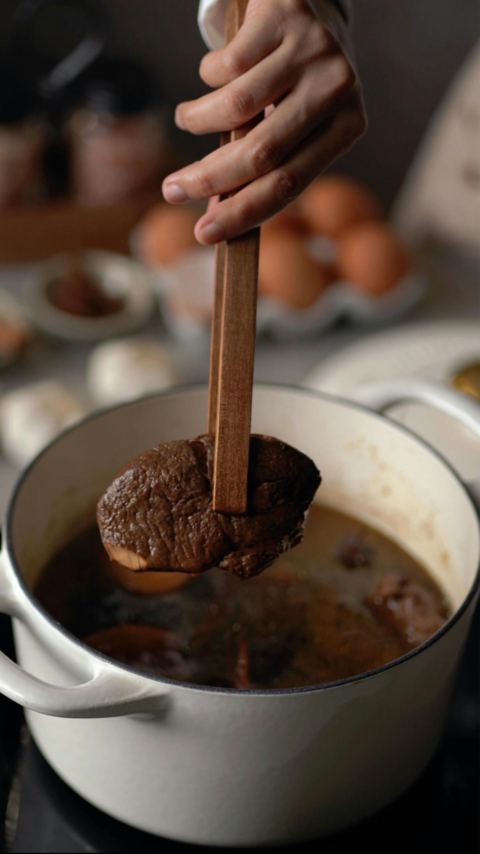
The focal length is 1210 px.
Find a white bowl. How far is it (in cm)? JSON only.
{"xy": [111, 282], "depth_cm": 91.2}
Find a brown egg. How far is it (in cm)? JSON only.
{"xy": [146, 580], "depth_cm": 53.2}
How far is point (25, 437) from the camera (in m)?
0.73
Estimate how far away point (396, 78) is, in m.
1.12
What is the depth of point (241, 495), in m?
0.41
